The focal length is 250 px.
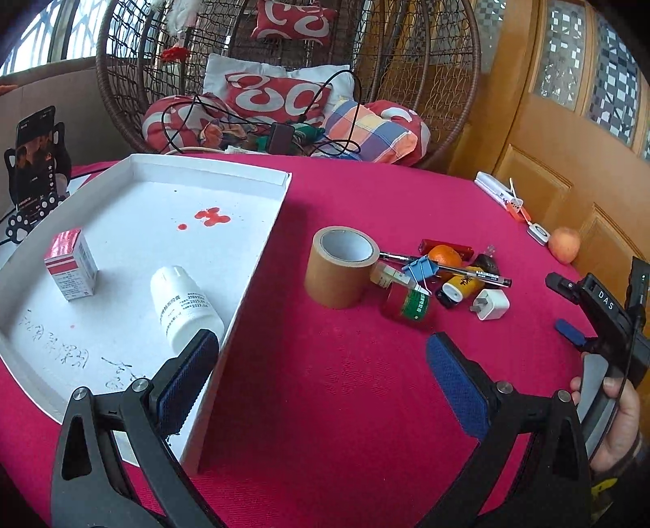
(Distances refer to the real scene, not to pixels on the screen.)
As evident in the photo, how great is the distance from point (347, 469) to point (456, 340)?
0.145 metres

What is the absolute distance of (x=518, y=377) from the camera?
0.549ft

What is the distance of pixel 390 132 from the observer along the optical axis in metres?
0.504

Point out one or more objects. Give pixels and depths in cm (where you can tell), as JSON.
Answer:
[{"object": "white tray", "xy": [260, 243]}, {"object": "red-and-white box", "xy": [70, 264]}, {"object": "wicker hanging chair", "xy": [427, 73], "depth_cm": 59.6}, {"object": "white bottle", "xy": [185, 306], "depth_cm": 12.4}, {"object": "stand", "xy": [60, 150]}, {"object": "brown tape roll", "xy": [339, 266], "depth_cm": 17.0}]

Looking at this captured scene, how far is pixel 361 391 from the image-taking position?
151 mm

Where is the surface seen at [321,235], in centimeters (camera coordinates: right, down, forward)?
(-0.1, -2.3, 18.9)

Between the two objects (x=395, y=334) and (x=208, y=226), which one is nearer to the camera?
(x=395, y=334)

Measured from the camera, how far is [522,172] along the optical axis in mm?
503

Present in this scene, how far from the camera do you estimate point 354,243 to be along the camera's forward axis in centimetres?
20.2

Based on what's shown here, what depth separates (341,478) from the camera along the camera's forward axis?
10.5 cm

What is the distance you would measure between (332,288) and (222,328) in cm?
8.5

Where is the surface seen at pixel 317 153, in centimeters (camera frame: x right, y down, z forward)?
(-1.1, -27.7, 57.5)

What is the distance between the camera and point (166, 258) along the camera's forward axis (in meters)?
0.194

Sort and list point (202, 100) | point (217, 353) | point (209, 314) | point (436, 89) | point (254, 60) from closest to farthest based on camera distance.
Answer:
1. point (217, 353)
2. point (209, 314)
3. point (202, 100)
4. point (436, 89)
5. point (254, 60)

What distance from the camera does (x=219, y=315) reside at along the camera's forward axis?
6.64 inches

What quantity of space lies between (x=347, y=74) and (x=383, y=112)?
0.410m

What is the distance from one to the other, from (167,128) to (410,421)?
21.40 inches

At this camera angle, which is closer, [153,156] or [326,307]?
[326,307]
